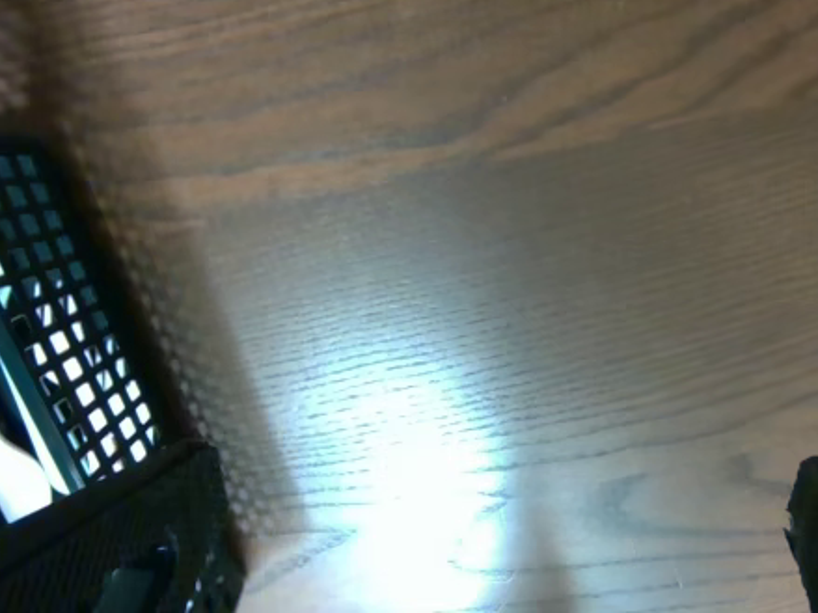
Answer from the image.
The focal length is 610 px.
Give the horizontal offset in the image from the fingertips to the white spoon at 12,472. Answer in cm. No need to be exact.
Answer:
Left 25 cm.
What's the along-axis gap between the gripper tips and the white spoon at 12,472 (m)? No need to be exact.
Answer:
~0.16 m.
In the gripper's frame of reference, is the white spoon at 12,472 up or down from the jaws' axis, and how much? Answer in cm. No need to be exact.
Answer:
Down 15 cm.
